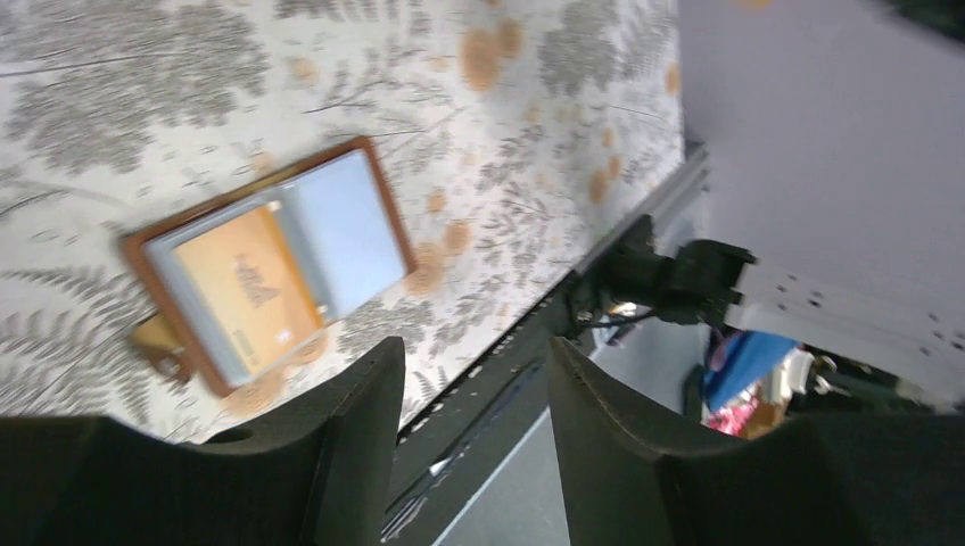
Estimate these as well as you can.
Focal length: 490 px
### Suppose the picture is rotated 180 degrees. Which side of the gripper would the tan credit card at (242, 291) then be on, left or right?
right

### If I widen the canvas only on the side opposite where the tan credit card at (242, 291) lies relative to the gripper, do I extend the right or left edge?
right

